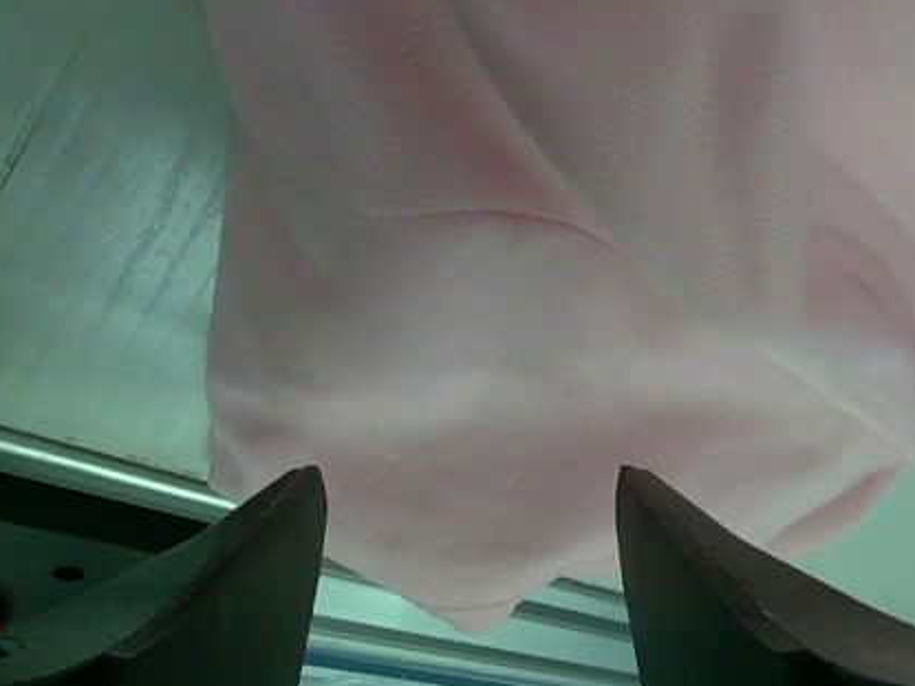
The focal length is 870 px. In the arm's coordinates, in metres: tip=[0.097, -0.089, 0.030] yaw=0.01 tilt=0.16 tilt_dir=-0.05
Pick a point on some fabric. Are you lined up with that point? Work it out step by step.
Fabric: pixel (733, 166)
Going straight down, the gripper lands at: (421, 406)
Error right in the image ≈ 0.043 m
Error up in the image ≈ 0.054 m
Image right, in the arm's axes = (cos(yaw), sin(yaw)) = (cos(0.01), sin(0.01)) = (1.000, 0.010)
Image up, in the arm's axes = (-sin(yaw), cos(yaw)) = (-0.010, 1.000)
Move = error right * image right + error up * image up = 0.043 * (1.000, 0.010) + 0.054 * (-0.010, 1.000) = (0.042, 0.054) m
Target = tip + move = (0.097, -0.089) + (0.042, 0.054) = (0.139, -0.035) m
Distance to move = sqrt(0.042^2 + 0.054^2) = 0.068 m
Lined up (within 0.02 m)? 0.068 >= 0.02, so no
